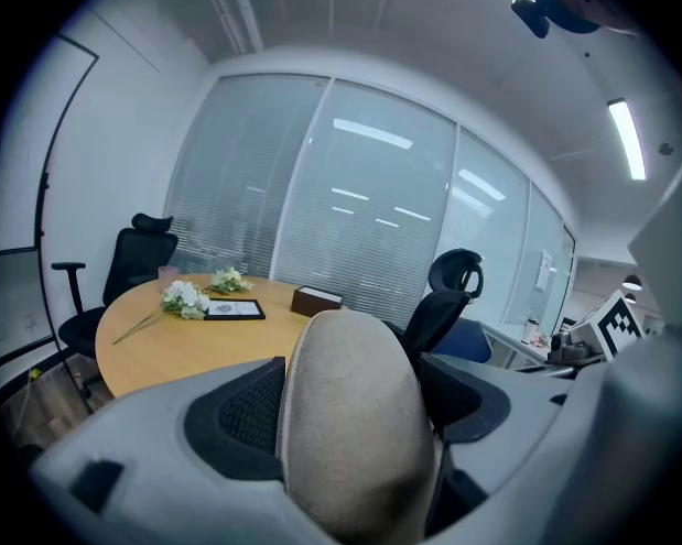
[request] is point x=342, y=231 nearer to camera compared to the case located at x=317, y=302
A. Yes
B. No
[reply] B
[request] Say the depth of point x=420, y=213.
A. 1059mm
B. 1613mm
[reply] A
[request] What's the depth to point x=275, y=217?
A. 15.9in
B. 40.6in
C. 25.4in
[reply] B
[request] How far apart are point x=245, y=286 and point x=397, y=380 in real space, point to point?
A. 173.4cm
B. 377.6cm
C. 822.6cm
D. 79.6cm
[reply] D
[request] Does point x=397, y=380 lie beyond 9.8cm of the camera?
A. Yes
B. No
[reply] B
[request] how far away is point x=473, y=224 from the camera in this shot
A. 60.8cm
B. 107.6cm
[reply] B
